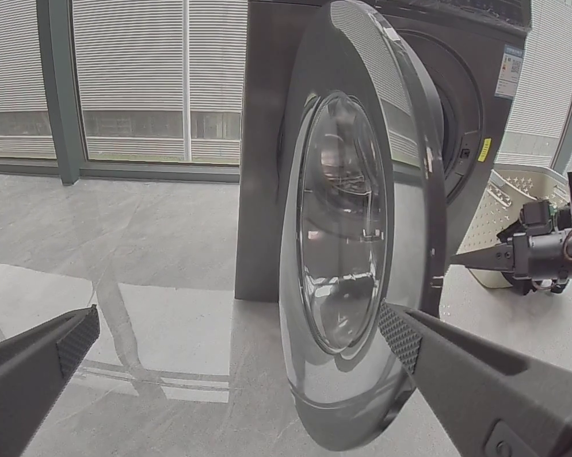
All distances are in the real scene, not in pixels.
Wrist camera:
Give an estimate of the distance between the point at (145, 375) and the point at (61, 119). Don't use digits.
forty-two inches
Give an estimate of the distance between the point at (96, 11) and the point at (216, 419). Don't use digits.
fifty-seven inches
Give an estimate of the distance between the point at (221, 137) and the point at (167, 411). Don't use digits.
forty-three inches
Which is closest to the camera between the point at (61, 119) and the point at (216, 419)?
the point at (216, 419)
